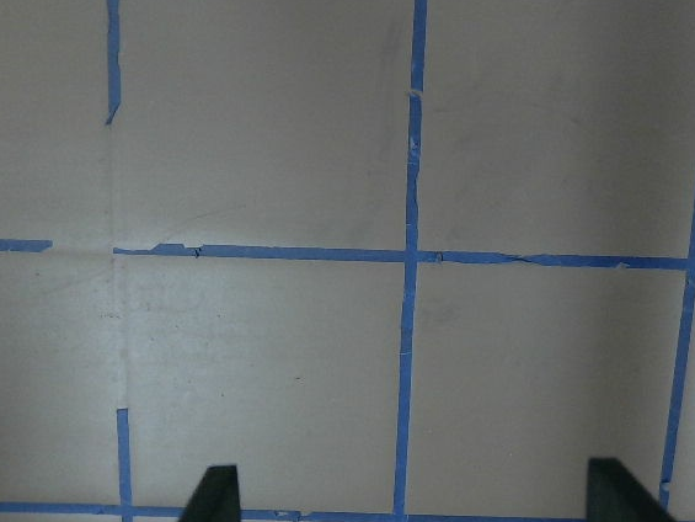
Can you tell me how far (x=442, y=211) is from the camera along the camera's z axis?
471 mm

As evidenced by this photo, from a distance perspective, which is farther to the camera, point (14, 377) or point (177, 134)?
point (14, 377)

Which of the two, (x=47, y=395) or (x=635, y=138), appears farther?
(x=47, y=395)

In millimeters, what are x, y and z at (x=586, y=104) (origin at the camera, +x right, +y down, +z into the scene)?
(193, -127, 454)

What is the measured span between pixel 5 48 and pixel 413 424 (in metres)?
0.46

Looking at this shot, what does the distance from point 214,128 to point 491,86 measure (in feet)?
0.74

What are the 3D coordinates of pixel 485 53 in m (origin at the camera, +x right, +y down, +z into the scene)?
(0.110, -0.166, 0.452)

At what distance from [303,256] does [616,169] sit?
0.27 m

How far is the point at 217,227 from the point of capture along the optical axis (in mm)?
481

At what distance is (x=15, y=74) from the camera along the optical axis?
46.9cm

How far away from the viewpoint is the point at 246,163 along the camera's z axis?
47.2cm

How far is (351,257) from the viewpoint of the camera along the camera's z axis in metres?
0.48

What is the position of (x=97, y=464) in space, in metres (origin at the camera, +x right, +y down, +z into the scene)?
(-0.223, 0.182, 0.515)

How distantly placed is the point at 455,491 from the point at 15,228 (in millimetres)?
443

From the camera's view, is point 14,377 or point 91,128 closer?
point 91,128

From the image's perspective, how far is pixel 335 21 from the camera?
45.3 cm

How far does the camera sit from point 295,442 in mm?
506

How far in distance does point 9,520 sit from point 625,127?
0.64 m

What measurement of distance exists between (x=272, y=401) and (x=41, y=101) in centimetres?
31.3

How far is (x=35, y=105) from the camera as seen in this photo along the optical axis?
47.2 cm

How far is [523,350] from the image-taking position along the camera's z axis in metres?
0.49
